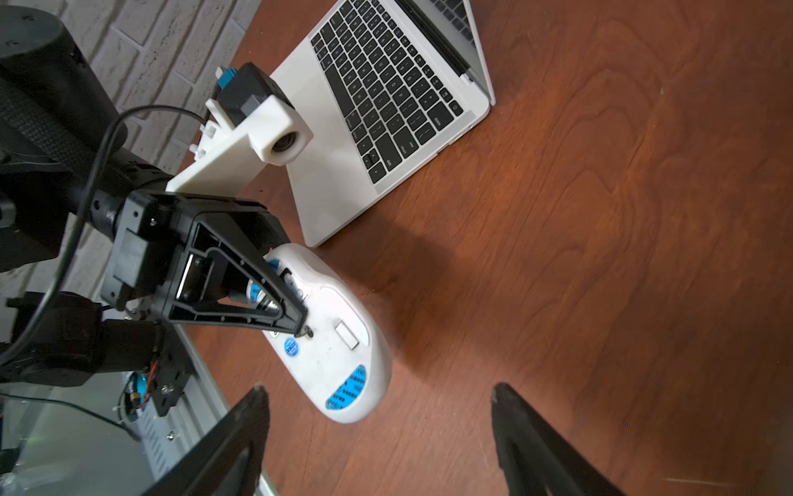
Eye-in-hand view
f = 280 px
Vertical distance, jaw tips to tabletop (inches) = 4.7
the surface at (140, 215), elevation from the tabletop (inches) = 6.4
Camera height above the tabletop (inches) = 8.4
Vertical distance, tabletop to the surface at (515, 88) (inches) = 0.0
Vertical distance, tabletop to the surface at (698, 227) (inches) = 0.0
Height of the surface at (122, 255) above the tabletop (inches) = 6.3
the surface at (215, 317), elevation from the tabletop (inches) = 4.6
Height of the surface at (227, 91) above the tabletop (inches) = 5.8
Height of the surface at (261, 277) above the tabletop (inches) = 4.4
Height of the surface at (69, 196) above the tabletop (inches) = 6.8
